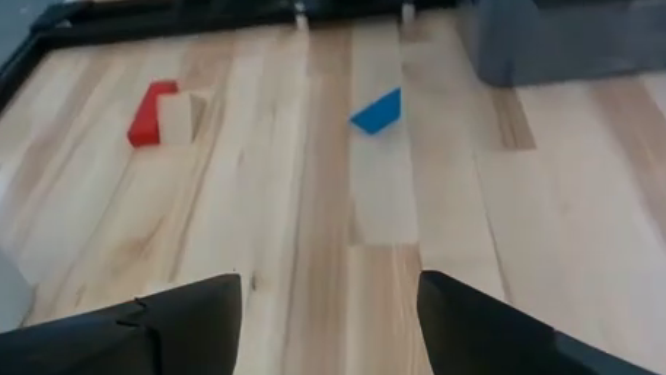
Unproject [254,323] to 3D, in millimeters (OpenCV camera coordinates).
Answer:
(-47, 80, 271)

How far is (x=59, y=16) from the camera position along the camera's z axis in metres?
0.546

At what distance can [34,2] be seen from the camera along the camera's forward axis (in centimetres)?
268.9

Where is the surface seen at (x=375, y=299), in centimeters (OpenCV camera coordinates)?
(2.4, 6.6, 27.7)

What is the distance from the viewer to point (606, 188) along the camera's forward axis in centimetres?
31.9

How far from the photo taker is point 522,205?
0.316 meters

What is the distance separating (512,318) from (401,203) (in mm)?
246

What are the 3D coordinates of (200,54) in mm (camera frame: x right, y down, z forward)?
(-140, -139, 490)

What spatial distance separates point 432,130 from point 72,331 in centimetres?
34.0

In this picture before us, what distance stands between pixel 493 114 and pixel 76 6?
1.647 feet

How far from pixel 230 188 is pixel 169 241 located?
0.060m

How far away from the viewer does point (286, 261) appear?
300 millimetres

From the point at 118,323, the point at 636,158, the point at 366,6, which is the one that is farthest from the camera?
the point at 366,6

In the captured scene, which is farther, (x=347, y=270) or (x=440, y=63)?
(x=440, y=63)

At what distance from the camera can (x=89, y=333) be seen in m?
0.057

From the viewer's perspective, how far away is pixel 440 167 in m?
0.346

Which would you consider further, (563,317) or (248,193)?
(248,193)

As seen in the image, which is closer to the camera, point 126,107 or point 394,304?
point 394,304

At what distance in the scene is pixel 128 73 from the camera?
0.477 metres

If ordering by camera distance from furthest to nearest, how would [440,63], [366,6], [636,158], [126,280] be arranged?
[366,6] → [440,63] → [636,158] → [126,280]

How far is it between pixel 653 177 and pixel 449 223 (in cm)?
13.4

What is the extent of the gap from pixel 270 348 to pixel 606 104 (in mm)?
305

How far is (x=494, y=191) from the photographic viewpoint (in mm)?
326
